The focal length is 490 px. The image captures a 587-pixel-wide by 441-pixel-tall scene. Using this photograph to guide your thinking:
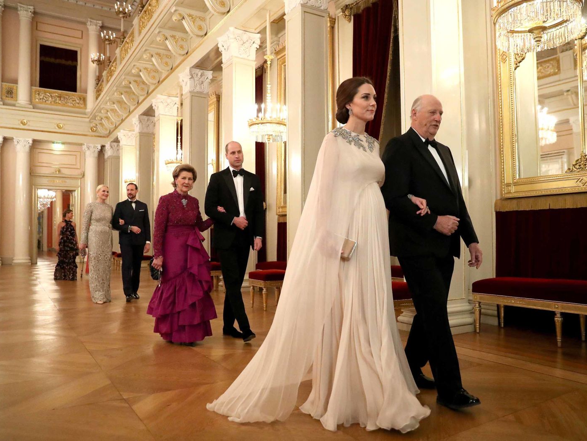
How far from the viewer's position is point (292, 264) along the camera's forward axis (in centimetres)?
234

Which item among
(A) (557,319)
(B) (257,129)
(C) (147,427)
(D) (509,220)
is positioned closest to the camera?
(C) (147,427)

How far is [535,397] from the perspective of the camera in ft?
8.10

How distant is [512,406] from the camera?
233 centimetres

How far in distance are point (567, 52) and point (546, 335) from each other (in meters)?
2.48

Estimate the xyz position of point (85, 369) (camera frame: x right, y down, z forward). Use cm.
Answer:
(-131, 94, 305)

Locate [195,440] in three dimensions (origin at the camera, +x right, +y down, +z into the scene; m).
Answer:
(-0.39, 0.88, 1.96)

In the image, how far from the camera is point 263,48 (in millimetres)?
9904

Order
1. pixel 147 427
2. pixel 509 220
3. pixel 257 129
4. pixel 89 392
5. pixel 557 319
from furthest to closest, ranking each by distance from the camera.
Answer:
pixel 257 129, pixel 509 220, pixel 557 319, pixel 89 392, pixel 147 427

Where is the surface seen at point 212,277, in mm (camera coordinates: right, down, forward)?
(-1325, 940, 7944)

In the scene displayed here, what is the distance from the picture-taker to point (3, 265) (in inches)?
618

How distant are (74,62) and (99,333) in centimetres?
1615

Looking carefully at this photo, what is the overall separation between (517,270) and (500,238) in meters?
0.34

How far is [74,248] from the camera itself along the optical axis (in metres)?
9.76

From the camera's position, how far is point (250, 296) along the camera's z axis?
662 cm

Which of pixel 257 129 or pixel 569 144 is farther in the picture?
pixel 257 129

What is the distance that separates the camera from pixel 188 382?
278 cm

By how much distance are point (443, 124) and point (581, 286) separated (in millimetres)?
1626

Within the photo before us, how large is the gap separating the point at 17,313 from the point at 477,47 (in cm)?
563

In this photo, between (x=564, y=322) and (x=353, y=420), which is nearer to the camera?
(x=353, y=420)

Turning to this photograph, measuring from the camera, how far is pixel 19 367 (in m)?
3.11

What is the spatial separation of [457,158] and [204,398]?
9.30 feet

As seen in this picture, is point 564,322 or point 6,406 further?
point 564,322
